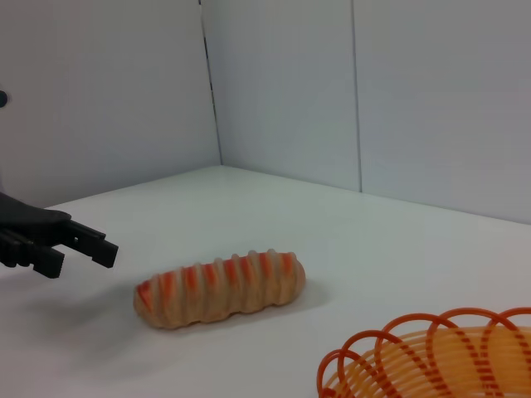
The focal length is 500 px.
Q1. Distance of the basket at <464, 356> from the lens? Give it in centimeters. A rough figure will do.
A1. about 29 centimeters

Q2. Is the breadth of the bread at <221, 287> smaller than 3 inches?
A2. yes

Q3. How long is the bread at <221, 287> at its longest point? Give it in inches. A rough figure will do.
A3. about 6 inches

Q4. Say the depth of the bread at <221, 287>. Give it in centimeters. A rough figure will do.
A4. about 42 centimeters

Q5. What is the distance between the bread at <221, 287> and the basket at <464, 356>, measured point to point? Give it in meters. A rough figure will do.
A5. about 0.20 meters

